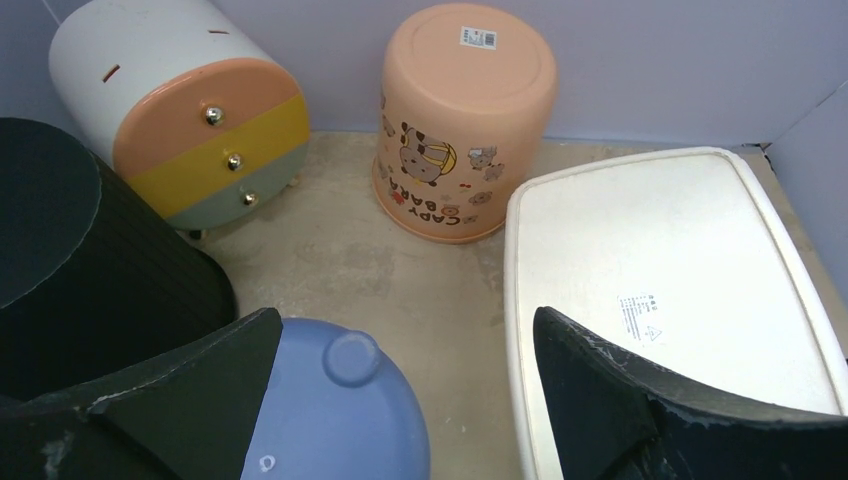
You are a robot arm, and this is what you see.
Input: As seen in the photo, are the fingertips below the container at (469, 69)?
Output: Yes.
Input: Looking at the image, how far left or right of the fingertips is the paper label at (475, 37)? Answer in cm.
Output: Looks like 6.1 centimetres to the right.
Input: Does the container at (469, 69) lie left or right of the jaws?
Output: The answer is right.
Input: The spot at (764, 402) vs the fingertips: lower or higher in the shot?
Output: In the shot, the spot at (764, 402) appears lower than the fingertips.
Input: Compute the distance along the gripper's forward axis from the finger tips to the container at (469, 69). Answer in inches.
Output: Around 15.0 inches forward.
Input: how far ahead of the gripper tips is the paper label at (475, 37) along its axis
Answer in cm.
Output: About 43.6 centimetres along the axis.
